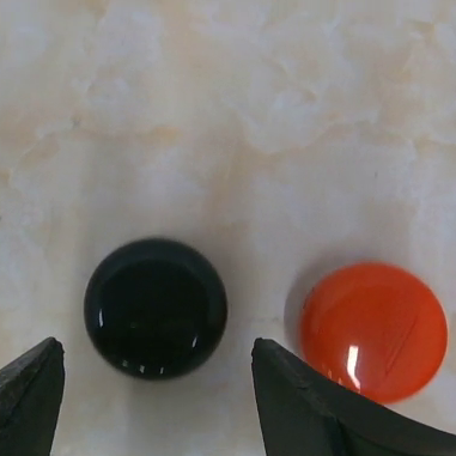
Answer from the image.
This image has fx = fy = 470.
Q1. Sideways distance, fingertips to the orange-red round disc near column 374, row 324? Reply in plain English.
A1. Compared with the fingertips, the orange-red round disc near column 374, row 324 sits off to the side by 6.9 cm right.

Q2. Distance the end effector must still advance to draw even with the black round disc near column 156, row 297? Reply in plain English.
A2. Only counting the approach direction, the black round disc near column 156, row 297 is forward of the fingertip plane by 1.5 cm.

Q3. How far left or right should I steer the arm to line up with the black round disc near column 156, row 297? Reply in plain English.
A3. The left/right displacement of the black round disc near column 156, row 297 relative to the tool tip is 0.2 cm left.

